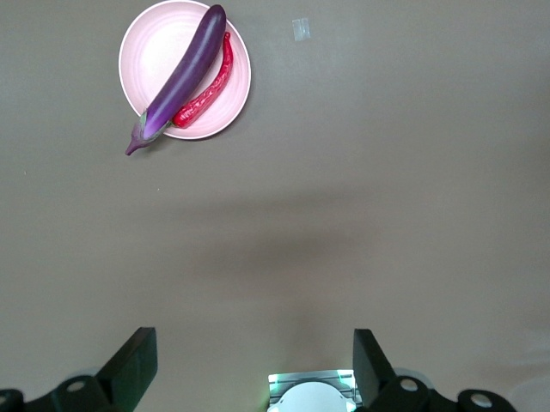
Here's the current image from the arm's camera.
> Let me check the distance from the spot at [9, 222] to the spot at [491, 72].
1: 85.7cm 2: 334.1cm 3: 169.2cm 4: 43.4cm
1
> Say which is nearer to the lens: the spot at [256, 245] or the spot at [288, 57].
1: the spot at [256, 245] 2: the spot at [288, 57]
2
> Tell me how far into the scene the spot at [491, 72] sits, measured from the camera.
1: 27.1cm 2: 53.7cm
2
> Estimate the distance from the camera to the spot at [129, 191].
1: 57.2cm 2: 11.2cm 3: 19.3cm 4: 33.2cm
1
> From where this photo was taken, how far away is the spot at [9, 222]?
1: 58.0cm 2: 27.6cm
1
